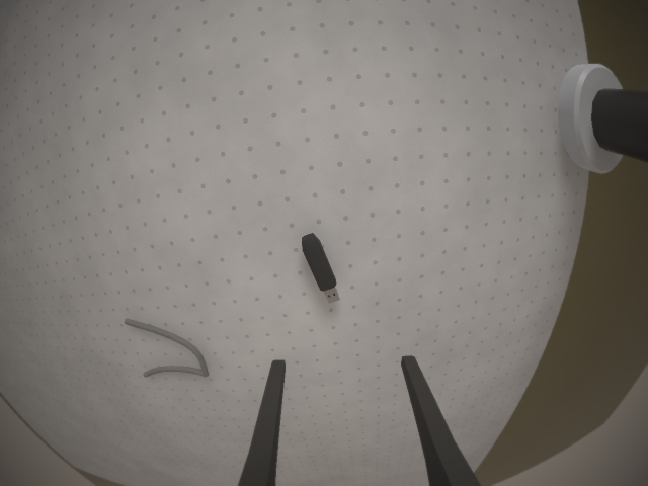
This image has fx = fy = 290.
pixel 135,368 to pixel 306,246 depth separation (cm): 5.5
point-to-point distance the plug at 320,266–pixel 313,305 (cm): 4.0
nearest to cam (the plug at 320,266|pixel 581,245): plug at 320,266
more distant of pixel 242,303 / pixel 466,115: pixel 242,303
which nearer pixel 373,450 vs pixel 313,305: pixel 313,305
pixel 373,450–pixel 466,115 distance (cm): 37.3
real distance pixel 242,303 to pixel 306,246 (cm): 6.9
